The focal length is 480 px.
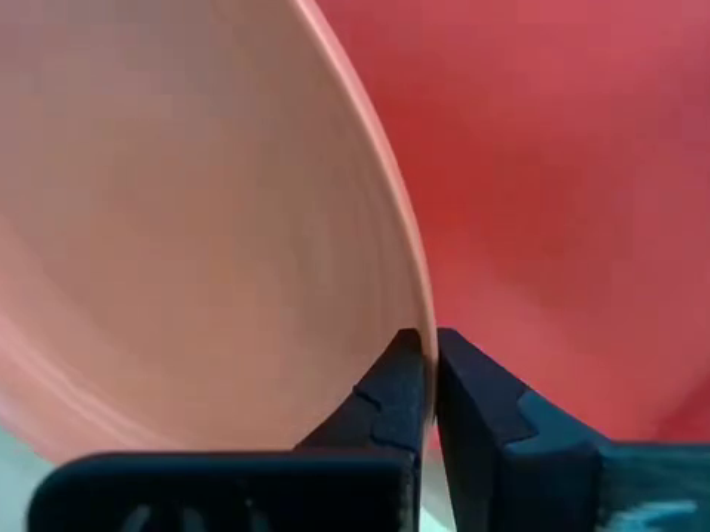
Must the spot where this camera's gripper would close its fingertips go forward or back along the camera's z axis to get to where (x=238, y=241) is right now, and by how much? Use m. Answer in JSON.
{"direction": "forward", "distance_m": 0.020}

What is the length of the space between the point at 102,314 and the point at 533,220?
0.185 meters

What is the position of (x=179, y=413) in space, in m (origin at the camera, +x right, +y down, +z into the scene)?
(-0.056, 0.047, 0.155)

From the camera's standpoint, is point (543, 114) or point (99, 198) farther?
point (543, 114)

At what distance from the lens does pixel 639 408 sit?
231 millimetres

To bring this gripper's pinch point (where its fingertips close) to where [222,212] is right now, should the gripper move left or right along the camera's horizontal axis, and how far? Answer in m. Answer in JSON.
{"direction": "left", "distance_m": 0.051}

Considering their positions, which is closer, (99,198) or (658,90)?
(99,198)

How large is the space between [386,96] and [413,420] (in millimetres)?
200

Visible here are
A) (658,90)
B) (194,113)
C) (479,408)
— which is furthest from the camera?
(658,90)

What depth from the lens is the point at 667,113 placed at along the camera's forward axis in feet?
0.678

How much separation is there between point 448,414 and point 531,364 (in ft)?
0.577

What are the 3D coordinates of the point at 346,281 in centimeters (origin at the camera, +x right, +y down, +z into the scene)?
(-0.2, 0.4, 12.2)

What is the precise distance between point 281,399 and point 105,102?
0.091 meters

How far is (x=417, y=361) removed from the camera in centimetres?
8.5

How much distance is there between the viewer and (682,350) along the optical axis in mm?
222

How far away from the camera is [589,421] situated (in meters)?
0.238

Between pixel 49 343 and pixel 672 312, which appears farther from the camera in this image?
pixel 672 312

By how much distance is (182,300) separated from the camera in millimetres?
140

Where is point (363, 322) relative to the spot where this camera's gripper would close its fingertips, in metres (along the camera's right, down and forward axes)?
(-0.015, -0.004, 0.017)

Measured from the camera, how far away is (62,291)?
0.147 m

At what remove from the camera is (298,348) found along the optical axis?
0.136 m

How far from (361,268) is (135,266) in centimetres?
6.7

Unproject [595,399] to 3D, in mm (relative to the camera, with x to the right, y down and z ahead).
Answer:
(123, 68, 236)

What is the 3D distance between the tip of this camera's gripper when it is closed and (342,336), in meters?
0.029

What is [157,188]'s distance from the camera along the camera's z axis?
0.127 meters

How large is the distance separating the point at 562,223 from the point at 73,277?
0.661 feet

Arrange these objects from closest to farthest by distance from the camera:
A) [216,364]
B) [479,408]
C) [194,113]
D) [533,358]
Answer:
[479,408]
[194,113]
[216,364]
[533,358]
